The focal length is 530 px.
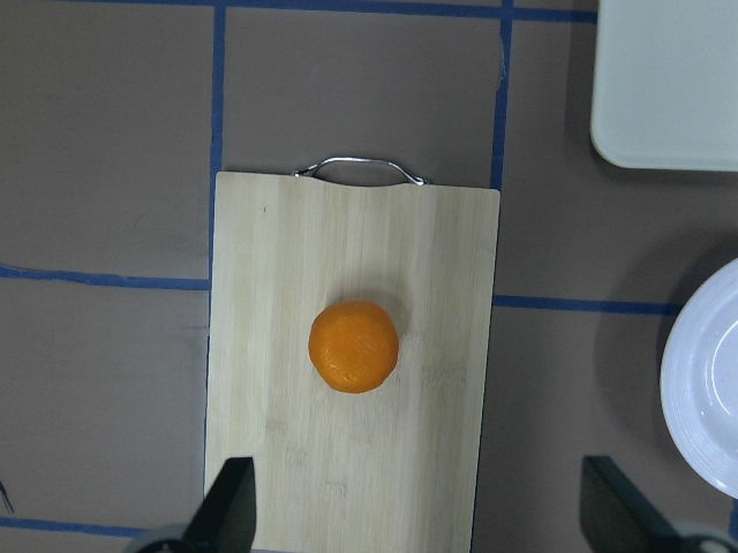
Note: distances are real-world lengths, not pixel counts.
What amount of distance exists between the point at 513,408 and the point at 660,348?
0.452ft

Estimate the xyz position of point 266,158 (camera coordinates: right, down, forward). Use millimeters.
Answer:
(-91, -104, 462)

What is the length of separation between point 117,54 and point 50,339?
25.9cm

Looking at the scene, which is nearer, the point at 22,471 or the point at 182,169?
the point at 182,169

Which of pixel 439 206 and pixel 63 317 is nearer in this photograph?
pixel 439 206

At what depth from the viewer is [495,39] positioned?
44.7cm

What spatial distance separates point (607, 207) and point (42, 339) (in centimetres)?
51.4

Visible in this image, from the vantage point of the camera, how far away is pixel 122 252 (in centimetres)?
47.4

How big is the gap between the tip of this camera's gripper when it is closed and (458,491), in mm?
347

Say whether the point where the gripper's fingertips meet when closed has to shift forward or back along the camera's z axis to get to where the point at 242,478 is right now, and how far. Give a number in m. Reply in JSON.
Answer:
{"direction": "back", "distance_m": 0.026}

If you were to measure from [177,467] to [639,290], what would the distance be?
1.454 feet

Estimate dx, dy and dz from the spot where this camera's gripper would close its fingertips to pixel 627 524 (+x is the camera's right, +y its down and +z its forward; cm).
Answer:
(4.4, -0.3, -4.2)

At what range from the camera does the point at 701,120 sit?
0.445 metres

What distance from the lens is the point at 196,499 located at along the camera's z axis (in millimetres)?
494

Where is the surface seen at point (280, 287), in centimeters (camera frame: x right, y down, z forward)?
(-7.9, 0.8, 46.1)

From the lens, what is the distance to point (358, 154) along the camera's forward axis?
0.459m

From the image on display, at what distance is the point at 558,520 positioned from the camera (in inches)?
19.08

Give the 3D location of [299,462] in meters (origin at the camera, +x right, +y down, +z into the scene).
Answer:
(-0.065, 0.163, 0.474)

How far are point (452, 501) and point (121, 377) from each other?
1.044 ft

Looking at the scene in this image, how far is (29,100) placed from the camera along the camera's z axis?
1.521ft

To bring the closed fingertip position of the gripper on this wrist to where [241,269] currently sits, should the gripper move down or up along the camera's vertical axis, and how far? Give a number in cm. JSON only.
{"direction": "up", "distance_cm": 6.6}

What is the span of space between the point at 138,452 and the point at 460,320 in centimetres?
31.7

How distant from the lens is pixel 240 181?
1.494 ft

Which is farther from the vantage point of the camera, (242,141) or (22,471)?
(22,471)

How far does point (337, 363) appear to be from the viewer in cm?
39.4
